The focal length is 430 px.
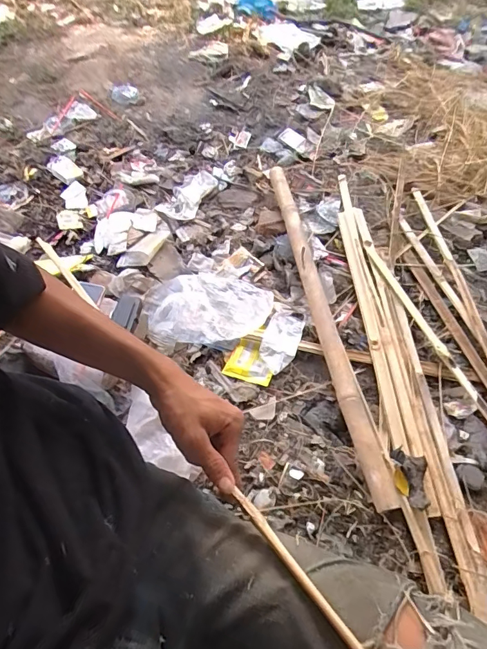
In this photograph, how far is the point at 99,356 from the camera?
462 millimetres

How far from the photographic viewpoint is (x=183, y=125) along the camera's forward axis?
1353 mm

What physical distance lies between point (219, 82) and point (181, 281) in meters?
0.826

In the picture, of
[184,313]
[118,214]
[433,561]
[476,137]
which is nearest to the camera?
[433,561]

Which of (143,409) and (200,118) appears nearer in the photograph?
(143,409)

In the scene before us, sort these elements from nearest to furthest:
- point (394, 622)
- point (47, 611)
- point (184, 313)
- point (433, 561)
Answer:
point (47, 611), point (394, 622), point (433, 561), point (184, 313)

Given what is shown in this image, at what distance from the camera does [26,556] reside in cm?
36.6

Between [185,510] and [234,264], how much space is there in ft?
2.313

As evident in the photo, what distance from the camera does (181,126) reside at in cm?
135.6

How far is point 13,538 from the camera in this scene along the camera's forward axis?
368 mm

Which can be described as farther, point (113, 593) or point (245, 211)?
point (245, 211)

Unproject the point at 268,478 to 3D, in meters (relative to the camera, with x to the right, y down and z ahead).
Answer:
(0.045, 0.274, 0.775)

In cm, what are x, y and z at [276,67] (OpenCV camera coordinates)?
(11.3, -87.4, 147.9)

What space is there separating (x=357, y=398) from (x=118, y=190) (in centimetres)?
84.3

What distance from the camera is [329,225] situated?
112.6 centimetres

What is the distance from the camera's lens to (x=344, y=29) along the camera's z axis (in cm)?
157.2

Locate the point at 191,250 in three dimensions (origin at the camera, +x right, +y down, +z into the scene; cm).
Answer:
(-13.2, -18.8, 110.7)

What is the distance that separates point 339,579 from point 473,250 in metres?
0.920

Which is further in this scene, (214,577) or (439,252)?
(439,252)

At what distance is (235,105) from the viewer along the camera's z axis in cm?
138.5

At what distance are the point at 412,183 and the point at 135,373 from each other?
0.989 metres

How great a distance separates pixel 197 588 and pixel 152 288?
70.8cm

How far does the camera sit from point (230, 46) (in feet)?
5.019
